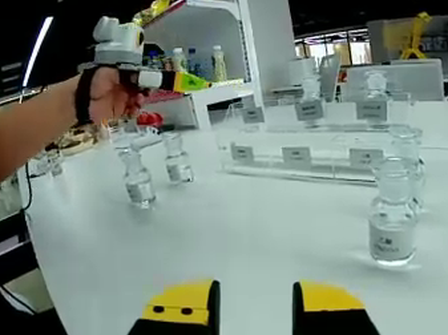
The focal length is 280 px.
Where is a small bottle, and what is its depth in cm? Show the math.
Position in the image: (178, 169)
Edges: (170, 132), (182, 181)
Apparent span = √((182 - 170)² + (181 - 132)²) = 50 px
True span ≈ 9.0 cm
Depth = focal length × true span / apparent span = 280 × 9.0 / 50 = 50.4 cm
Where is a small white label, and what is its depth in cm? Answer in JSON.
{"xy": [362, 158], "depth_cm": 37.8}
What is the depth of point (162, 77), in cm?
36.4
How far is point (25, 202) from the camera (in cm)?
49.6
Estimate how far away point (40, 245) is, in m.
0.31
